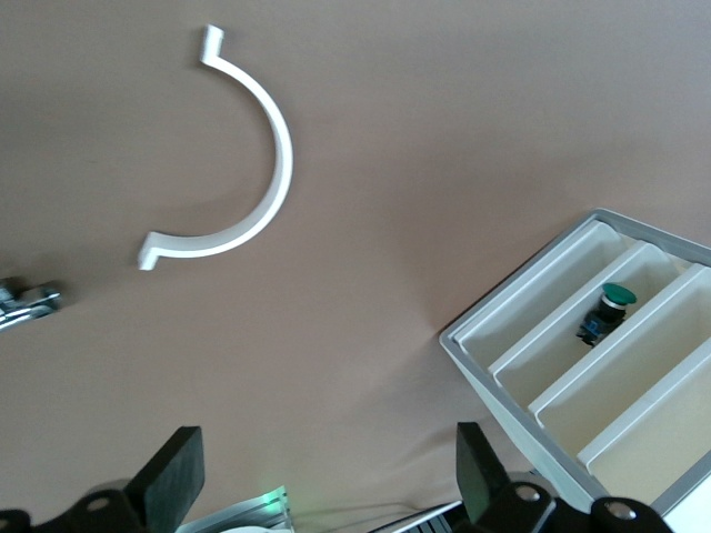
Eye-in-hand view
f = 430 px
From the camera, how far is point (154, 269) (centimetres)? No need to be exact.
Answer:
approx. 38 cm
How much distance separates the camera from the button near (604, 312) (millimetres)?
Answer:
approx. 513 mm
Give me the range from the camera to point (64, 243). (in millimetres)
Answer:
approx. 341 mm
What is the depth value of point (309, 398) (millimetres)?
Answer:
approx. 532 mm
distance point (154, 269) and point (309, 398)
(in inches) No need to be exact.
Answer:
approx. 10 in
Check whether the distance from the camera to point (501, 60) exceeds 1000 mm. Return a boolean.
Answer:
false
